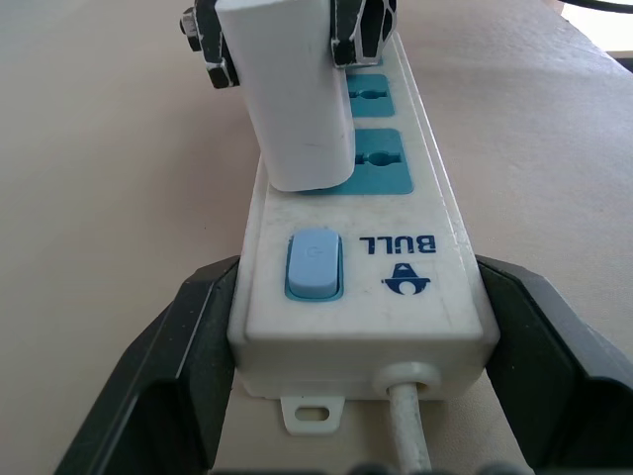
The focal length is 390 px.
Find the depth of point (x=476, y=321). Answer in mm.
About 79 millimetres.
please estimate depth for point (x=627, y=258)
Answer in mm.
About 130 millimetres.
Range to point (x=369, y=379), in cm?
About 9.1 centimetres.
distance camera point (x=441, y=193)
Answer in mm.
About 108 millimetres.
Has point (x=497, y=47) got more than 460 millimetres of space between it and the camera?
Nope.
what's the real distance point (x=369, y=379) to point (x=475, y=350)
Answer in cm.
About 2.5 centimetres.
